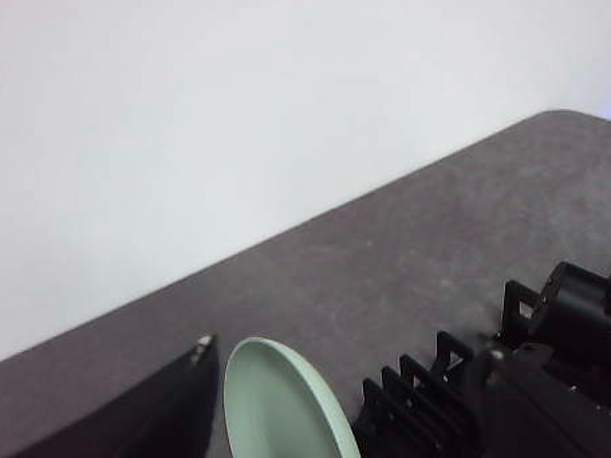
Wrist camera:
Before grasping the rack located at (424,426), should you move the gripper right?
Yes.

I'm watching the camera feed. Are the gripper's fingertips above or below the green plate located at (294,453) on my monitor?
Above.

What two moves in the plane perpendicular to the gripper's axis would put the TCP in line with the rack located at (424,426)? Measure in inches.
2.7 in to the right and 10.7 in down.

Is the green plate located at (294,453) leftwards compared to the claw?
Yes.

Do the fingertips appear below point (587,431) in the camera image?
No.

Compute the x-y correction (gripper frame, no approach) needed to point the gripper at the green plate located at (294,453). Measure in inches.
1.7 in to the left and 11.1 in down.

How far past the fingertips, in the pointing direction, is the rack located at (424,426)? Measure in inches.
Approx. 12.8 in.

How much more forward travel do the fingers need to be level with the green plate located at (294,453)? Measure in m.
Approx. 0.301 m.

